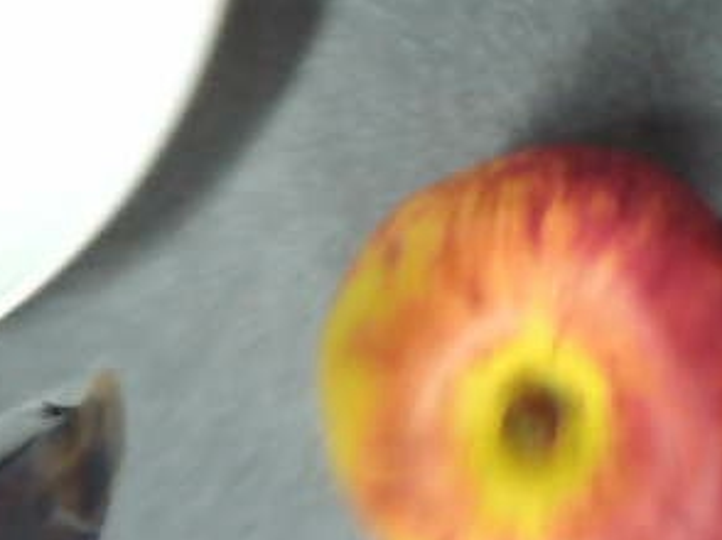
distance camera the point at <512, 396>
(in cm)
The camera is 14.9 cm from the point at <512, 396>.
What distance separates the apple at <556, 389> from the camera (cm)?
Close to 14.8 cm.
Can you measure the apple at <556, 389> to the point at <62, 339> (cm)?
They're about 12.1 cm apart.
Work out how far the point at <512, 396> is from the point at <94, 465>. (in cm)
Around 5.4 cm, point to point.
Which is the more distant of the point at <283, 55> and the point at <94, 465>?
Looks like the point at <283, 55>.
